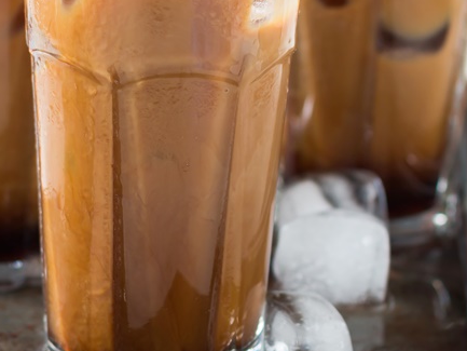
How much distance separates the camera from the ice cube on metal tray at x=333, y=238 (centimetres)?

About 67.8 cm

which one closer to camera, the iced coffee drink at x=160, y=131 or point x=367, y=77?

The iced coffee drink at x=160, y=131

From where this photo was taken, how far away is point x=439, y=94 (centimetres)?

About 73.6 cm

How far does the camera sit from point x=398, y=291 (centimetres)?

About 68.6 cm

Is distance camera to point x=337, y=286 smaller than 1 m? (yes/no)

Yes

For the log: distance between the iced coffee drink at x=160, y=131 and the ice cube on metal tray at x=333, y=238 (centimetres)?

About 11.1 cm

